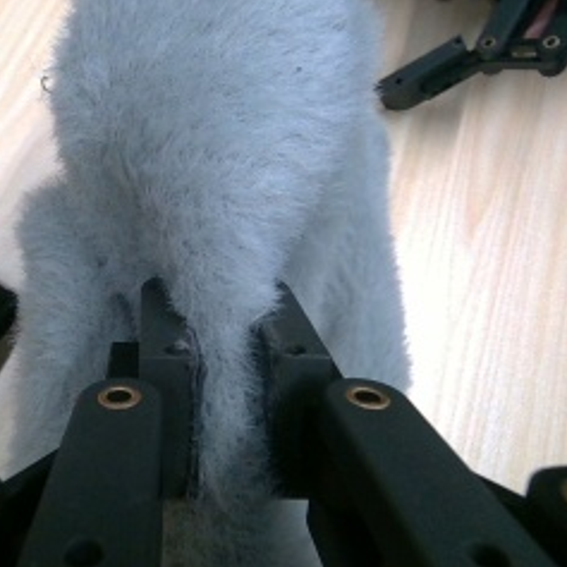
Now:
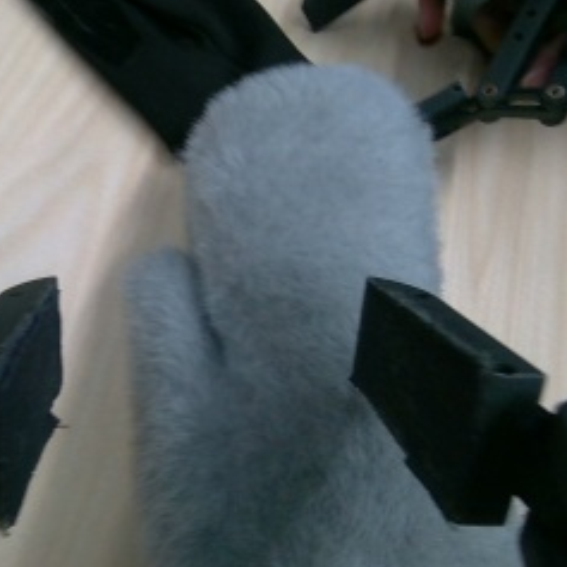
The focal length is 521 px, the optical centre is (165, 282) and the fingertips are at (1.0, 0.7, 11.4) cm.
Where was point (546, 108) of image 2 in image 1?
[541, 59]
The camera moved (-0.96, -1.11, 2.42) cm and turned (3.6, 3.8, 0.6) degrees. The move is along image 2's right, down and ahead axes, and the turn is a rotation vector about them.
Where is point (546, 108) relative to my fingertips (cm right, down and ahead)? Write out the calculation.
In image 1: (541, 59)
Lens distortion: small
With the camera's turn undone = (541, 59) rotated by (-3.6, -3.8, -0.6) degrees = (481, 102)
Shift in x = 481 - 546 = -65 px
Pixels from centre = 481 - 165 = 316 px
Depth = (focal length * move right - pixels from centre * move ahead) / shift = (521 * (-0.96) - 316 * 2.42) / (-65) = (-500.16 - 764.72) / (-65) = -1264.88 / (-65) = 19.5 cm
Right of the camera ~ 14.5 cm
Down from the camera ~ -6.6 cm
Offset = (right, down, depth) - fingertips = (14.5, -6.6, 19.5) - (1.0, 0.7, 11.4) = (13.5, -7.3, 8.1) cm
Between the fingers? no
